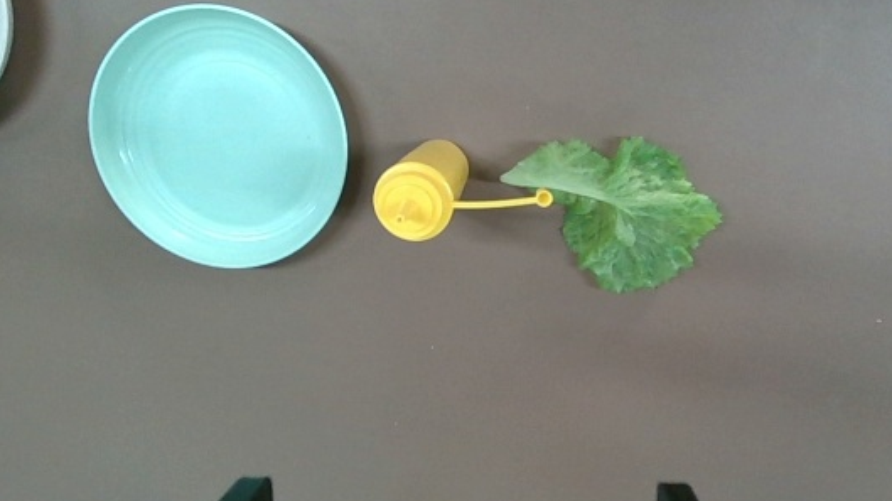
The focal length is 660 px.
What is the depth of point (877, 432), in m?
0.576
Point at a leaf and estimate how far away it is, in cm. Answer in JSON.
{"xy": [634, 223], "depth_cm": 51.0}
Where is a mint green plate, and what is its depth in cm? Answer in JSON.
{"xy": [218, 139], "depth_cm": 51.3}
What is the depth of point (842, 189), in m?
0.517
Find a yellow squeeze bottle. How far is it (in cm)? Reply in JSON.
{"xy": [417, 193], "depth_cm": 37.5}
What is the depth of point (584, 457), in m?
0.591
